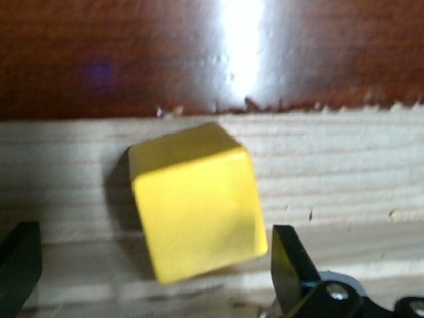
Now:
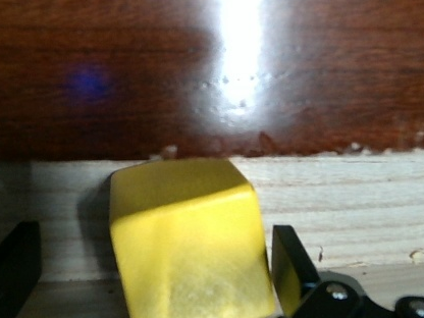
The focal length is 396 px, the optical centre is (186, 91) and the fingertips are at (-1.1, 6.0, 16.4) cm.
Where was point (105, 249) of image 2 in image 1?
[125, 211]
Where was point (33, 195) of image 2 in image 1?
[64, 166]
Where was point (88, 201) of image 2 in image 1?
[109, 171]
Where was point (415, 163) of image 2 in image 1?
[390, 134]
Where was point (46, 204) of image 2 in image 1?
[75, 174]
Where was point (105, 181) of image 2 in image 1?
[123, 154]
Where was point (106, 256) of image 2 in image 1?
[126, 217]
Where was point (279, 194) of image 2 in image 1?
[273, 162]
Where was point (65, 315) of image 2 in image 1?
[95, 263]
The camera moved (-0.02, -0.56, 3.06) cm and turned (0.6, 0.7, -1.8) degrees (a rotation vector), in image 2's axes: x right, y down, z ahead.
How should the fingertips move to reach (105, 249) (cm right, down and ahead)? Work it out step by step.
In image 1: (125, 211)
Lens distortion: small
With the camera's turn undone = (125, 211) rotated by (-0.6, -0.7, 1.8) degrees = (116, 214)
Shift in y = 214 - 249 = -35 px
Pixels from centre = 214 - 91 = 123 px
Depth = (focal length * move down - pixels from centre * move ahead) / shift = (396 * (-0.56) - 123 * 3.06) / (-35) = (-221.76 - 376.38) / (-35) = -598.14 / (-35) = 17.1 cm
Right of the camera = (x - centre x) * depth / focal length = (105 - 186) * 17.1 / 396 = -3.5 cm
Down from the camera = (y - centre y) * depth / focal length = (249 - 91) * 17.1 / 396 = 6.8 cm
From the fingertips = (right, down, depth) - fingertips = (-3.5, 6.8, 17.1) - (-1.1, 6.0, 16.4) = (-2.4, 0.8, 0.7) cm
Would closing now pinch that exact spot? maybe
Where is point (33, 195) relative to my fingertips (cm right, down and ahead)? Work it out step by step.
In image 1: (64, 166)
Lens distortion: small
With the camera's turn undone = (64, 166) rotated by (-0.6, -0.7, 1.8) degrees = (56, 167)
Shift in y = 167 - 195 = -28 px
Pixels from centre = 167 - 91 = 76 px
Depth = (focal length * move down - pixels from centre * move ahead) / shift = (396 * (-0.56) - 76 * 3.06) / (-28) = (-221.76 - 232.56) / (-28) = -454.32 / (-28) = 16.2 cm
Right of the camera = (x - centre x) * depth / focal length = (33 - 186) * 16.2 / 396 = -6.3 cm
Down from the camera = (y - centre y) * depth / focal length = (195 - 91) * 16.2 / 396 = 4.3 cm
From the fingertips = (right, down, depth) - fingertips = (-6.3, 4.3, 16.2) - (-1.1, 6.0, 16.4) = (-5.2, -1.7, -0.2) cm
Would closing now pinch that exact spot? no
